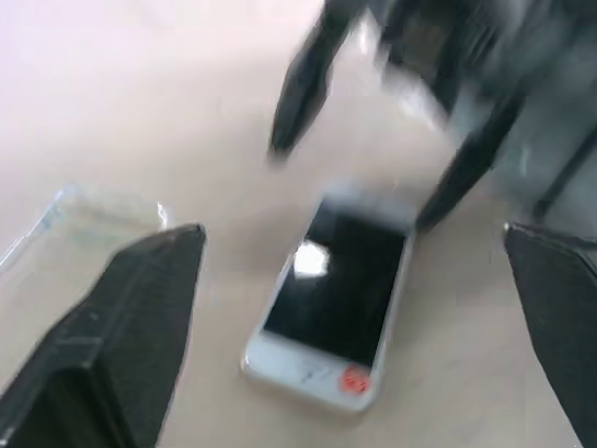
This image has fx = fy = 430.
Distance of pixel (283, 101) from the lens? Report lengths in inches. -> 8.6
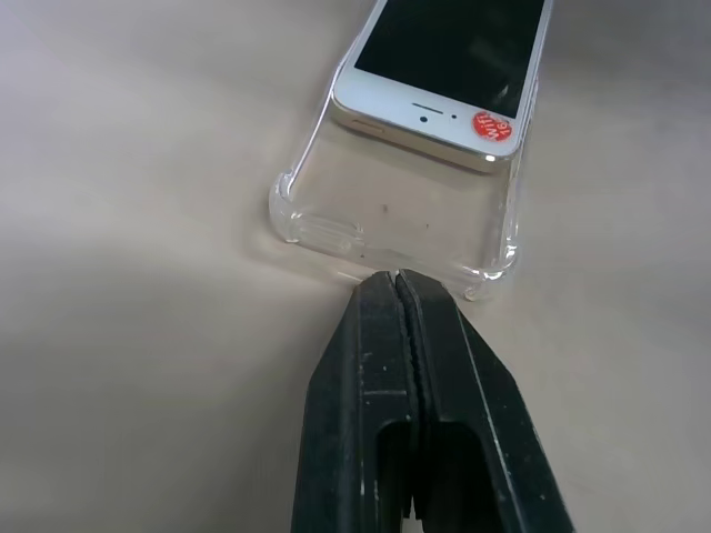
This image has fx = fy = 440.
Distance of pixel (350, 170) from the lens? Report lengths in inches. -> 4.6
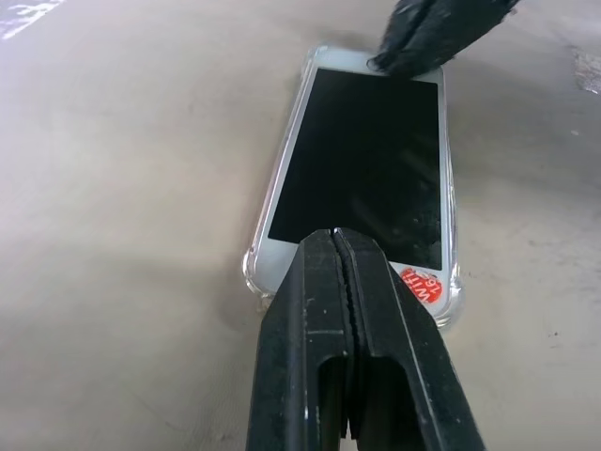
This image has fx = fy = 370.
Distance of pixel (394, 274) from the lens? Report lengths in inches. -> 2.7
